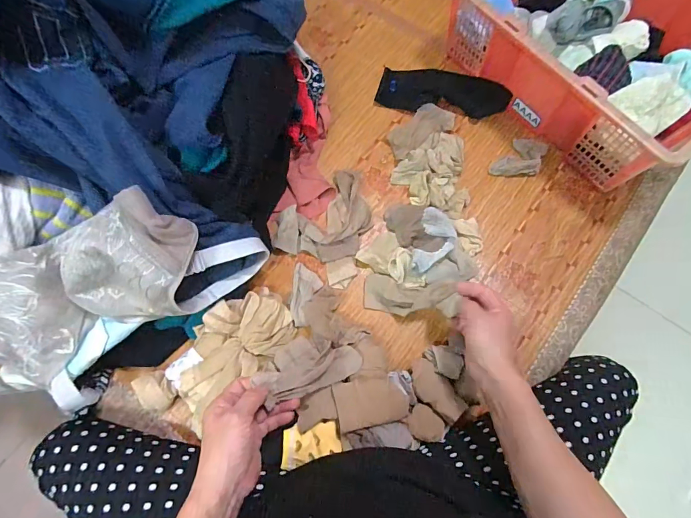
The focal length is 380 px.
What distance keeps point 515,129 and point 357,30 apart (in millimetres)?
378

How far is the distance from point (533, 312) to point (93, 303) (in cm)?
63.6

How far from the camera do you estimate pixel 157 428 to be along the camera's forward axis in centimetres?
56.8

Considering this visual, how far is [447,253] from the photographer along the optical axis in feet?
1.964

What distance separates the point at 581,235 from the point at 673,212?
97.9 centimetres

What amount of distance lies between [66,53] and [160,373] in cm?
43.0

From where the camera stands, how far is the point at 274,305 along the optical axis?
57.1cm

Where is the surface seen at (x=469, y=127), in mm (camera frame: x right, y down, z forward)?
(234, -247, 695)

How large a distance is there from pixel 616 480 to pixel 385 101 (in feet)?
2.898

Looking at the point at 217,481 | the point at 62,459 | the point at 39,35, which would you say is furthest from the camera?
the point at 62,459

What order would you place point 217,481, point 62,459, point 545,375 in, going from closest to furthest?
point 217,481
point 62,459
point 545,375

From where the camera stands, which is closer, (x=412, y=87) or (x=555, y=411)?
(x=555, y=411)

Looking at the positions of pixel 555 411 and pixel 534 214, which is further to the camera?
pixel 534 214

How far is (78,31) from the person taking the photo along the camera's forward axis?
46.2 centimetres

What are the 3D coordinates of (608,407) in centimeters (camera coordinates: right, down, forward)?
(36.4, 20.5, 49.9)

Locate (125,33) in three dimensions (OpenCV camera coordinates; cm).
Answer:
(-25.6, -26.4, 45.6)

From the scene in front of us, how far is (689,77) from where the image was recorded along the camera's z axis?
57.2cm

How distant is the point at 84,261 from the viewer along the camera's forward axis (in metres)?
0.476

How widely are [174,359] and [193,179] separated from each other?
0.919 ft

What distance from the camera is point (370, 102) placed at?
715 millimetres

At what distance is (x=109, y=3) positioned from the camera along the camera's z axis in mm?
430

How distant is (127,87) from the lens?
0.487m
